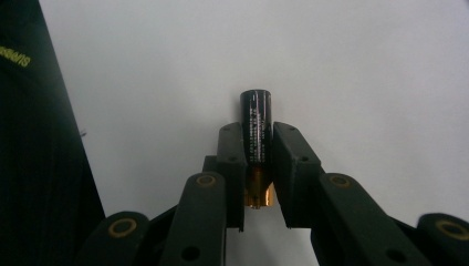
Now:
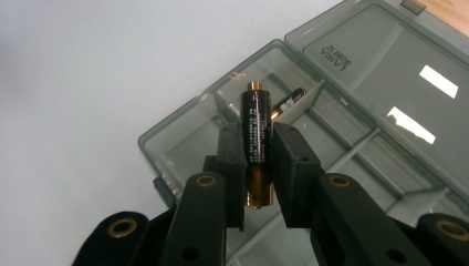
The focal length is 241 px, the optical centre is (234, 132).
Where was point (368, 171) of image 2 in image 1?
out of view
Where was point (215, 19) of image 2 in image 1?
out of view
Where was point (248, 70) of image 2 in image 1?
out of view
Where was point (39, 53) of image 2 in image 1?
out of view
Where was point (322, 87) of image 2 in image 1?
out of view
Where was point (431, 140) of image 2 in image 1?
out of view
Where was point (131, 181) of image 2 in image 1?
out of view
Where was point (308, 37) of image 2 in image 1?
out of view
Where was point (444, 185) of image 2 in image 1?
out of view
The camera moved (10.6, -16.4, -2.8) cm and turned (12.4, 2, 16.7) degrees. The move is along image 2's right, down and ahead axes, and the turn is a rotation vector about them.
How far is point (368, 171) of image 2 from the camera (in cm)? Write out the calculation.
In image 1: out of view, so can't triangulate
Depth by eye ≈ 18.3 cm
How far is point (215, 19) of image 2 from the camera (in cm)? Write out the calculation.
In image 1: out of view, so can't triangulate
Depth by eye ≈ 24.8 cm
